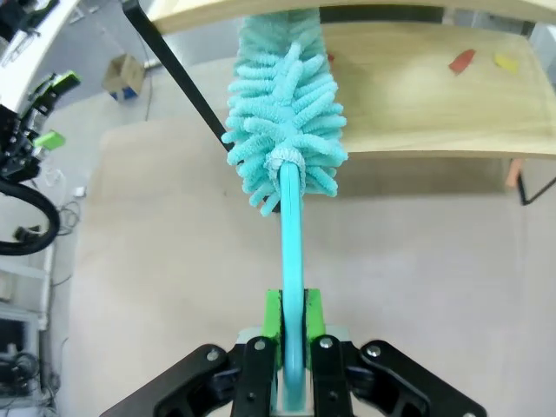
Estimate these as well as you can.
**Please give distance of point (242,295) from point (33,337). Give it in cm. Answer in a sentence.**
Measured point to point, point (242,295) and point (33,337) are 209.6 cm apart.

**Would point (242,295) be more than 30 cm from the camera in this shot? (Y/N)**
Y

**Can you estimate how far point (378,241) is from point (302,85), in cm? Answer in a sentence.**
Taking depth into account, point (302,85) and point (378,241) are 29.7 cm apart.

**what is distance of point (378,241) to the camera
Give it in cm. Answer in a sentence.**
The distance between the lens and point (378,241) is 40.8 cm.

